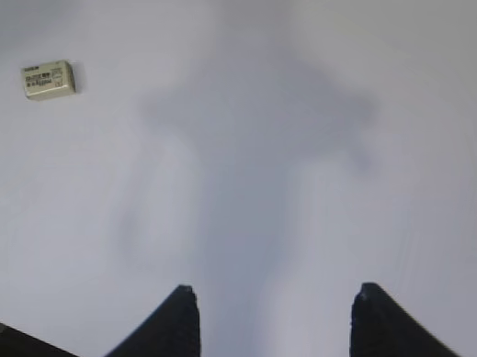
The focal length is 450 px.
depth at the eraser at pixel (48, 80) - 32.7 centimeters
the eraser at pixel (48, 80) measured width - 2.4 centimeters
